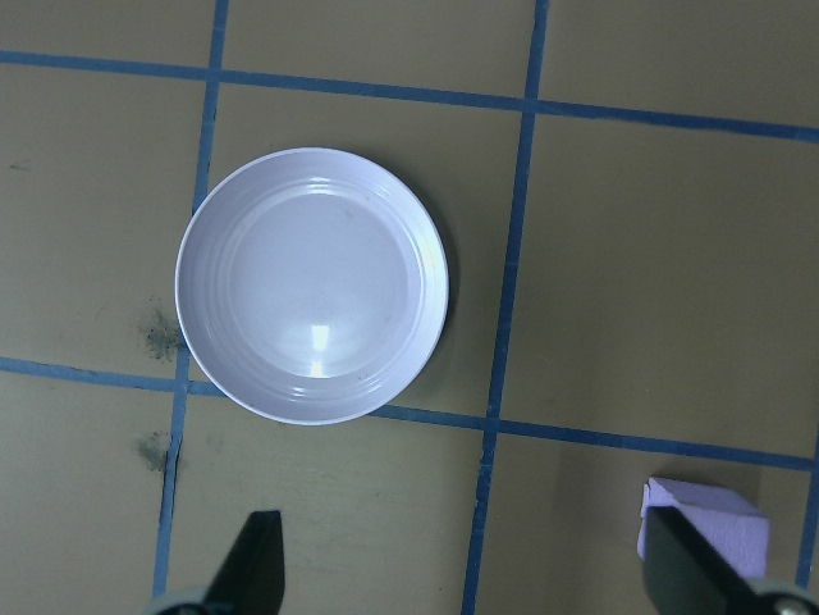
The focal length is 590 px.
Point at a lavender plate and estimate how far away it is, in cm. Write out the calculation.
Location: (314, 283)
Opposite edges: (312, 147), (312, 424)
Span in pixels = 424 - 147 = 277 px
Real span ≈ 20.0 cm
Distance from the camera = focal length × real span / span in pixels = 590 × 20.0 / 277 = 42.6 cm
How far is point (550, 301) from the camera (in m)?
0.442
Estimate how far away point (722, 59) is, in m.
0.431
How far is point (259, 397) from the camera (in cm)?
43.9
